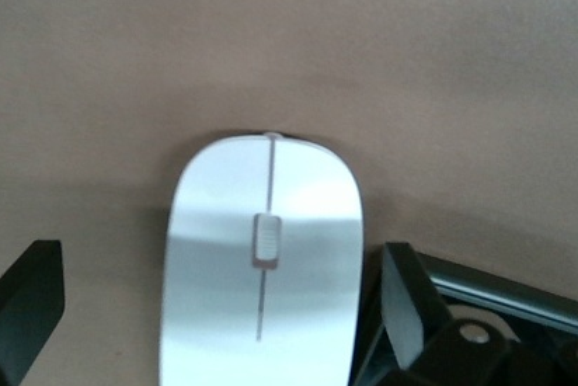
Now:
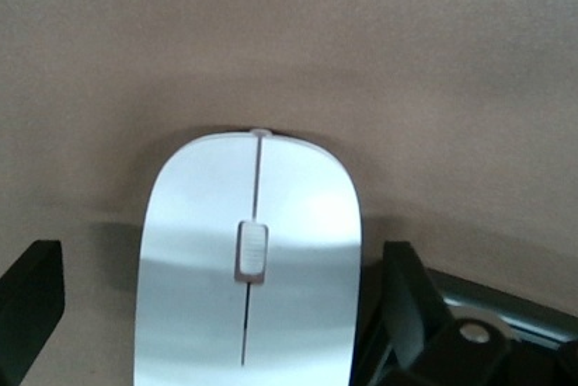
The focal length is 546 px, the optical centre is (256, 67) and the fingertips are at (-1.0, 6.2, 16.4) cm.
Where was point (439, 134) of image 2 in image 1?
[430, 136]
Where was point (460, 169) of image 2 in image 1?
[449, 167]
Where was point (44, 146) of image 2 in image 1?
[78, 148]
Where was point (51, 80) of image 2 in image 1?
[85, 90]
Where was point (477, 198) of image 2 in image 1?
[464, 192]
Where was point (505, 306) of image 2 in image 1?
[489, 285]
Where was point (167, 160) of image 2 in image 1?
[190, 160]
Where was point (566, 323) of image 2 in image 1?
[542, 298]
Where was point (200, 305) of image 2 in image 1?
[221, 288]
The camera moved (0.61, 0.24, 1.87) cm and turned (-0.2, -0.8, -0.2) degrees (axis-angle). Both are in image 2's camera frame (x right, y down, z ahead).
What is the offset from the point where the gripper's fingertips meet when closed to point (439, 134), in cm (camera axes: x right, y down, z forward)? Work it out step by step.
Same point in image 1: (430, 136)
Lens distortion: small
With the camera's turn undone = (430, 136) rotated by (0.2, 0.8, 0.2) degrees = (438, 135)
Disparity in x = 438 - 439 = -1 px, too small to triangulate
Depth ≈ 14.7 cm
Right of the camera = (x - centre x) · depth / focal length = (439 - 256) · 14.7 / 546 = 4.9 cm
Down from the camera = (y - centre y) · depth / focal length = (134 - 67) · 14.7 / 546 = 1.8 cm
From the fingertips = (right, down, depth) - fingertips = (4.9, 1.8, 14.7) - (-1.0, 6.2, 16.4) = (5.9, -4.4, -1.7) cm
Between the fingers? no
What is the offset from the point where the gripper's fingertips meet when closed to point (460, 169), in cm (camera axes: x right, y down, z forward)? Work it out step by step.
Same point in image 1: (449, 167)
Lens distortion: small
With the camera's turn undone = (449, 167) rotated by (0.2, 0.8, 0.2) degrees = (457, 166)
Disparity in x = 457 - 460 = -3 px, too small to triangulate
Depth ≈ 14.9 cm
Right of the camera = (x - centre x) · depth / focal length = (460 - 256) · 14.9 / 546 = 5.6 cm
Down from the camera = (y - centre y) · depth / focal length = (169 - 67) · 14.9 / 546 = 2.8 cm
From the fingertips = (right, down, depth) - fingertips = (5.6, 2.8, 14.9) - (-1.0, 6.2, 16.4) = (6.6, -3.4, -1.5) cm
Between the fingers? no
